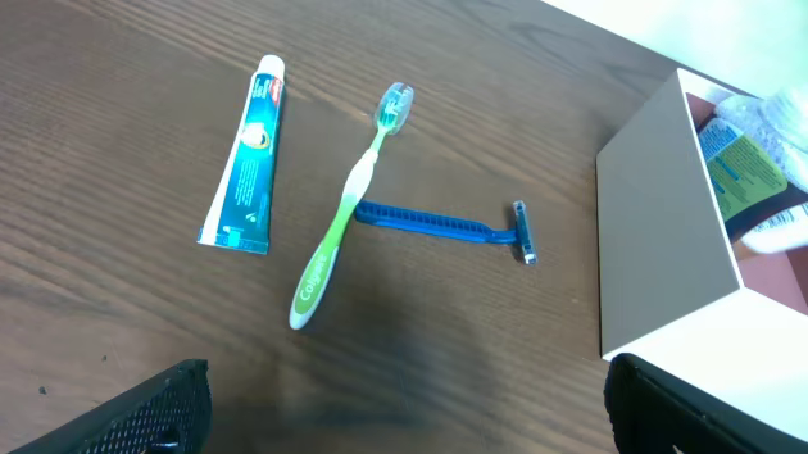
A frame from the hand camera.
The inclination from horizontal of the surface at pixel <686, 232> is 86 deg.
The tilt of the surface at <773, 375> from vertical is 1 deg.
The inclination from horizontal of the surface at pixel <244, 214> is 13 deg.
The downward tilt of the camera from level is 52 deg.
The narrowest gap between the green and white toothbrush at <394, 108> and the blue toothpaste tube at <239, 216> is 0.9 in.
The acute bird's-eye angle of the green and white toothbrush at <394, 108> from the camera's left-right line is 73 deg.
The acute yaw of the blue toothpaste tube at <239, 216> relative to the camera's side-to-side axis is 85 deg.
